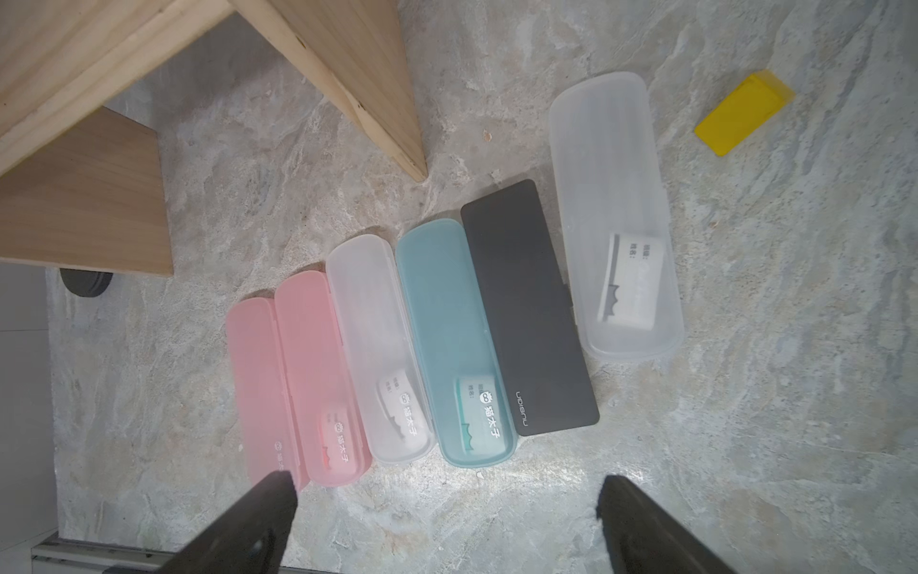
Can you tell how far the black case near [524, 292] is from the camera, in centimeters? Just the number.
27.7

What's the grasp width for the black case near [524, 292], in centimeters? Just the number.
7.1

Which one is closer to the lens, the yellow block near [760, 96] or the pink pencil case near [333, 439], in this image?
yellow block

